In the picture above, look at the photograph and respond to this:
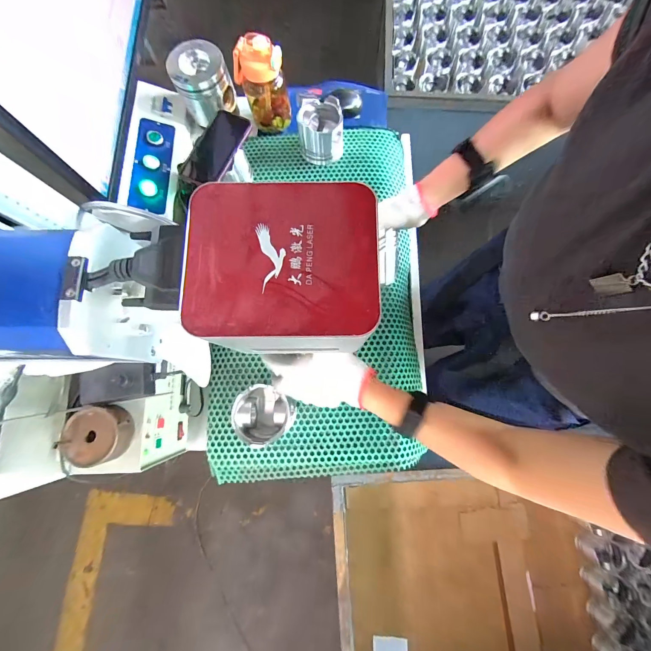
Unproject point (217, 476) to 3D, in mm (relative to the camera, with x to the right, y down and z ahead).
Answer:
(-194, 271, 554)

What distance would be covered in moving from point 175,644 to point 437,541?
108.9 cm

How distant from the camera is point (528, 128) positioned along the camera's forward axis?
1.184ft

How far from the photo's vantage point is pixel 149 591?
1.29 m

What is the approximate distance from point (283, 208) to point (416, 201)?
0.31 m

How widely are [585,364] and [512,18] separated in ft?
4.72

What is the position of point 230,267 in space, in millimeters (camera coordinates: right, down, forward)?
(-58, -36, 185)

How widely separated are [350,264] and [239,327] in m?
0.07

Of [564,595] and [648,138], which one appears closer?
[648,138]

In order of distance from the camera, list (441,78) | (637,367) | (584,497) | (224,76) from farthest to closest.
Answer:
(441,78) → (224,76) → (584,497) → (637,367)

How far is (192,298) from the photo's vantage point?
0.589 feet

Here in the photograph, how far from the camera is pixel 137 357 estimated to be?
0.26 metres

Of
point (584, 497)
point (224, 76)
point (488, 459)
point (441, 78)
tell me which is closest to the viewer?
point (584, 497)

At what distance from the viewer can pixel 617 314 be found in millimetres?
205

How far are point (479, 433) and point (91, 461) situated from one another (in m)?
0.47

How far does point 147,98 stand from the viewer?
68.0 centimetres

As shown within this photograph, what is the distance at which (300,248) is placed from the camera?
18.5 cm

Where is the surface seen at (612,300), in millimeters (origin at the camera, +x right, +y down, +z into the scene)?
(205, -18, 210)

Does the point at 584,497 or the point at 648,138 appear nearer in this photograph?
the point at 648,138

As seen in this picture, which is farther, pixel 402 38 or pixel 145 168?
pixel 402 38

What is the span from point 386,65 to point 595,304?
3.545 feet

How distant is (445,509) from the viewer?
1.01m

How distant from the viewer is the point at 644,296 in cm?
19.3
